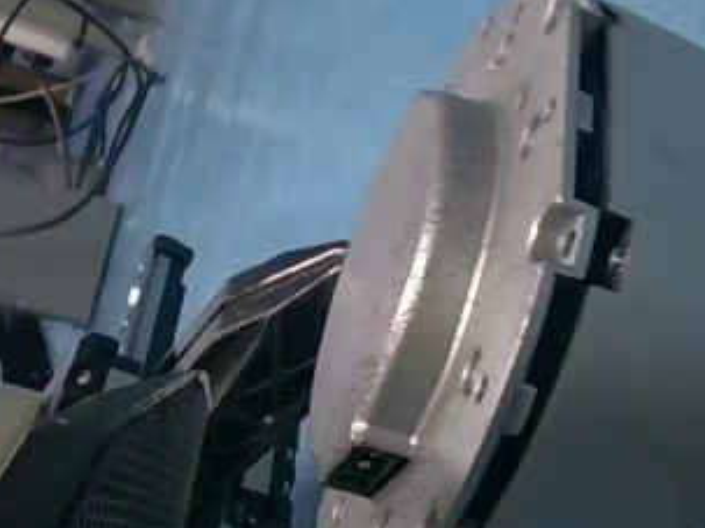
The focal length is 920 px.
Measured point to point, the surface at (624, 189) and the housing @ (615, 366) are 2 cm apart.
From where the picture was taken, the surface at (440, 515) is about 10 cm away.
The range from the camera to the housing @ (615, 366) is 10 cm.
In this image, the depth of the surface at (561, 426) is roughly 10 cm.
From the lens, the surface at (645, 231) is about 10 cm away.
